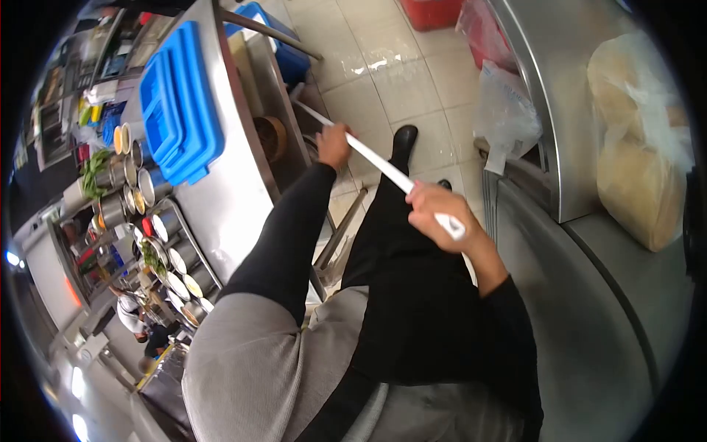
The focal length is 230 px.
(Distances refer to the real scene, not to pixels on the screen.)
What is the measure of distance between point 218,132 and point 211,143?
0.029 metres

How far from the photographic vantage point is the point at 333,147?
0.502 meters

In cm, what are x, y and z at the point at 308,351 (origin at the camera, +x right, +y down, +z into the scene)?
(-3.6, 9.8, 15.3)

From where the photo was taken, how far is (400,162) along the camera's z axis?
3.662 feet

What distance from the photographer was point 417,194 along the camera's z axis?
0.324 m

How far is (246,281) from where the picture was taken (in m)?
0.217

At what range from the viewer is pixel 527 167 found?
480 millimetres

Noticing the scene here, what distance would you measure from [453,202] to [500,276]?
0.144 meters

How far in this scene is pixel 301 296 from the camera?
242 mm

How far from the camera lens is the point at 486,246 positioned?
11.92 inches

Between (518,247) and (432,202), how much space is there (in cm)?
46.7

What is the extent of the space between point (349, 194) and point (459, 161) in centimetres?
67.2

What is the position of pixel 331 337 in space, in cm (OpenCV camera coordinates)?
(-2.1, 10.2, 18.6)

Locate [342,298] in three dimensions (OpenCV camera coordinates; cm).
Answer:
(-1.8, 10.5, 31.0)

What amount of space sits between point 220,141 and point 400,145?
900 millimetres

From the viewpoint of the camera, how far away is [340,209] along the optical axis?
4.531ft

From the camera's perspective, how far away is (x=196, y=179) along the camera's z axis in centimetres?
48.3
